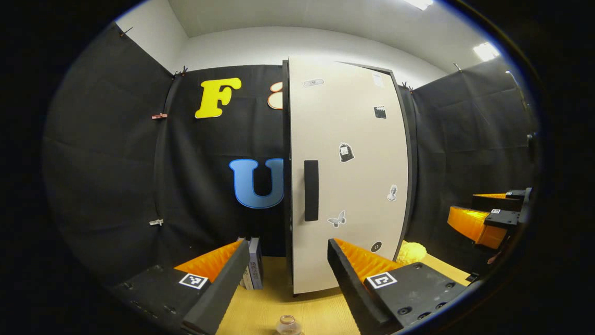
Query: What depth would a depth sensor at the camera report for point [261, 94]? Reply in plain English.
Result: About 93.0 cm.
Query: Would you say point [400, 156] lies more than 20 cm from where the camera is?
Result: Yes
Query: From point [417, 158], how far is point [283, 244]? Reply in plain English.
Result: roughly 124.1 cm
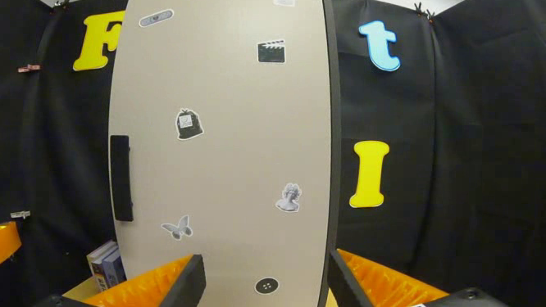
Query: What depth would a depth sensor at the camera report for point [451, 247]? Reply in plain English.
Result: About 81.0 cm.
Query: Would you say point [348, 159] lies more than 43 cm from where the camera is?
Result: Yes
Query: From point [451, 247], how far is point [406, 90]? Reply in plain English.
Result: roughly 74.8 cm
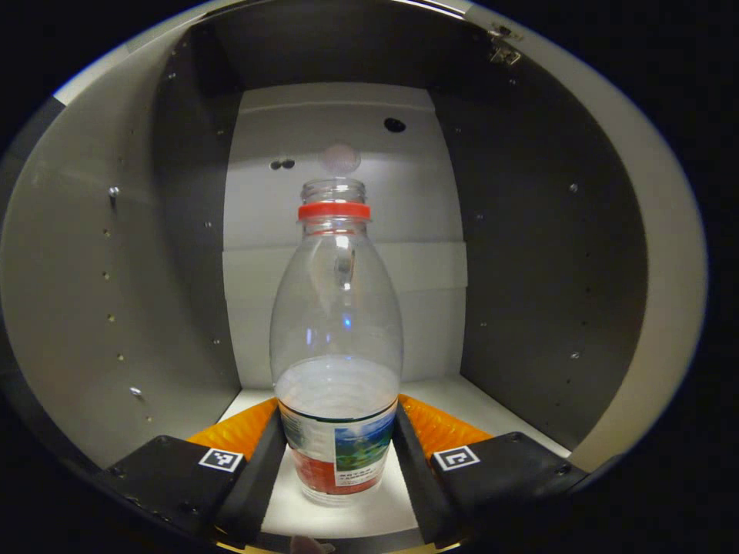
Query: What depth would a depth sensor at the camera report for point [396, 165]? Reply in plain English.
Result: About 34.7 cm.
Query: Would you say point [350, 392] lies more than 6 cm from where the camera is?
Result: Yes
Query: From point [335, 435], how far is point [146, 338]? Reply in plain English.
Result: roughly 16.9 cm
